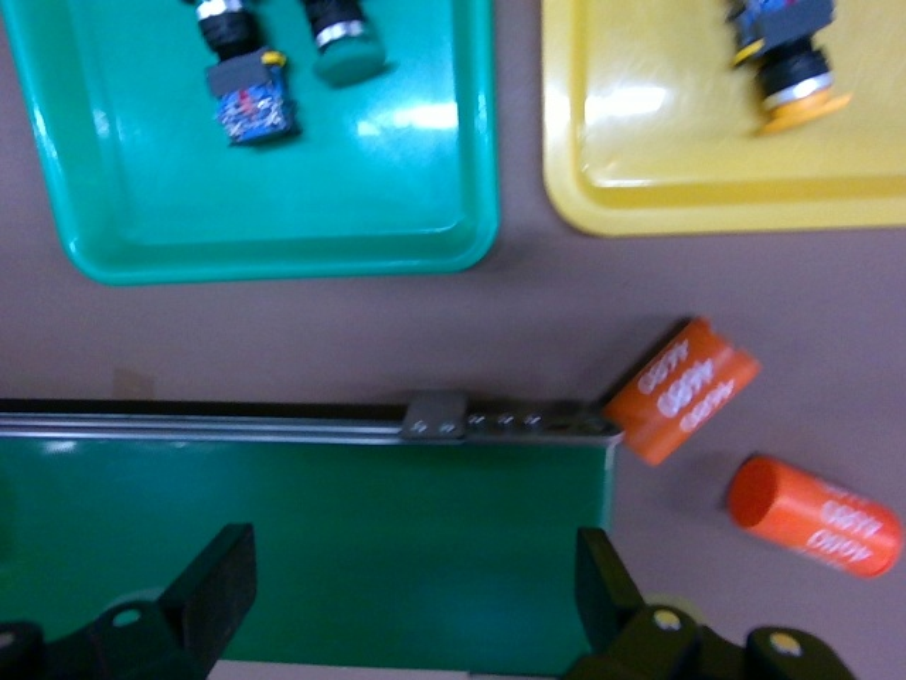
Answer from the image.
How far sideways must you move the gripper to be aligned with the yellow tray at pixel (x=653, y=148)?
right: 120 millimeters
How far in the gripper's pointing direction does the orange cylinder at pixel (x=782, y=503) lie beyond the fingertips?
141 millimeters
Going 75 millimeters along the direction the fingers point: short of the yellow tray at pixel (x=653, y=148) still?
yes
Measure the sideways offset of the orange cylinder at pixel (x=782, y=503) from the jaws.
right: 199 millimeters
Vertical offset of the yellow tray at pixel (x=653, y=148) w.r.t. gripper axis, end-effector frame.
up: 149 millimeters
How far is the green tray at pixel (x=385, y=184) from where the fingertips are?
215 millimeters
